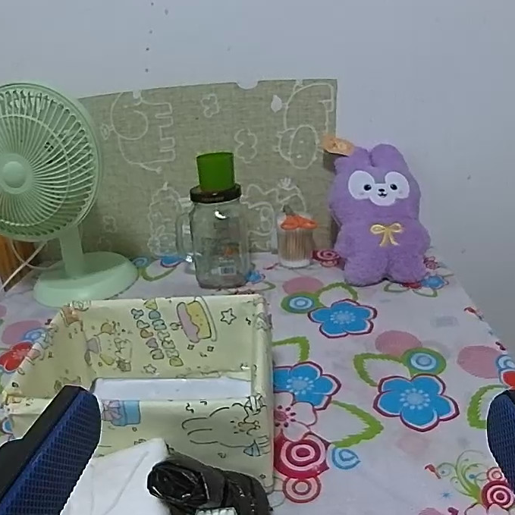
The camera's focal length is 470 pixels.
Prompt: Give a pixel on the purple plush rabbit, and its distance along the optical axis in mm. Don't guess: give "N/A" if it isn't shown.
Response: (381, 218), 646 millimetres

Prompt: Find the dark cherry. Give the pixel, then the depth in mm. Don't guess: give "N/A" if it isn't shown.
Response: N/A

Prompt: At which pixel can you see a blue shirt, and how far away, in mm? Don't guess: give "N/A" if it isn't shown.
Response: N/A

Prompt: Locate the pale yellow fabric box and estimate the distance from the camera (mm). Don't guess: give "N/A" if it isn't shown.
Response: (161, 346), 431 millimetres

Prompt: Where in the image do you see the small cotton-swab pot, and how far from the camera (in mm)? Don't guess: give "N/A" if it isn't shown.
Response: (297, 240), 700 millimetres

